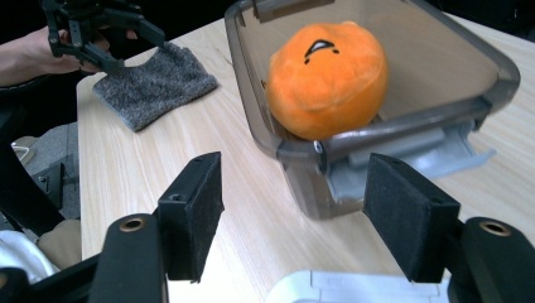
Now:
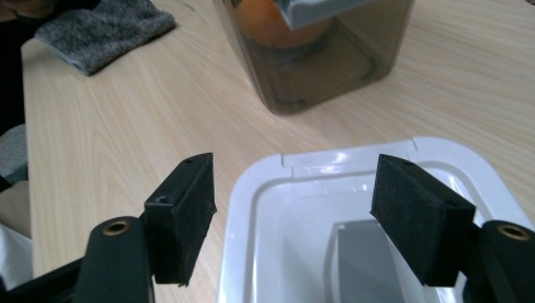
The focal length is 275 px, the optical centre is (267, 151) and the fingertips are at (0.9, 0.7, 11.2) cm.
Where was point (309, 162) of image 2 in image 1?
[336, 285]
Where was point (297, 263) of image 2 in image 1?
out of view
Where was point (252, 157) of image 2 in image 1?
[283, 261]
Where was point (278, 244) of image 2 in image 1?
out of view
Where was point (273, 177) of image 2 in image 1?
[302, 297]
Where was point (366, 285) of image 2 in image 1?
out of view
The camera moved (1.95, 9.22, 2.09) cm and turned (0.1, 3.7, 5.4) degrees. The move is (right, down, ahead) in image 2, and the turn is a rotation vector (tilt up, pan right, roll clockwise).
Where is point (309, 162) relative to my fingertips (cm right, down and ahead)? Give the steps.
Match in image 1: (336, 285)
Lens distortion: small
With the camera's turn undone = (336, 285) rotated by (-0.1, -3.7, -5.4) degrees = (330, 277)
Parallax in y = 277 − 162 = 115 px
Pixels from centre = 277 − 151 = 126 px
Depth = (focal length × move down − pixels from centre × move ahead) ÷ parallax = (275 × 9.22 − 126 × 2.09) ÷ 115 = (2535.5 − 263.34) ÷ 115 = 2272.16 ÷ 115 = 19.8 cm
Right of the camera = (x − centre x) × depth ÷ focal length = (309 − 267) × 19.8 ÷ 275 = 3.0 cm
Down from the camera = (y − centre y) × depth ÷ focal length = (162 − 151) × 19.8 ÷ 275 = 0.8 cm
Offset = (right, down, depth) − fingertips = (3.0, 0.8, 19.8) − (0.9, 0.7, 11.2) = (2.1, 0.1, 8.6) cm
Would closing now pinch that exact spot? no
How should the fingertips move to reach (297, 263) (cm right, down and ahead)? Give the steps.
Match in image 1: out of view, so can't triangulate
Depth by eye ≈ 15.3 cm
Right of the camera = (x − centre x) × depth ÷ focal length = (297 − 267) × 15.3 ÷ 275 = 1.7 cm
Down from the camera = (y − centre y) × depth ÷ focal length = (263 − 151) × 15.3 ÷ 275 = 6.2 cm
Offset = (right, down, depth) − fingertips = (1.7, 6.2, 15.3) − (0.9, 0.7, 11.2) = (0.8, 5.5, 4.1) cm
Would closing now pinch that exact spot? no
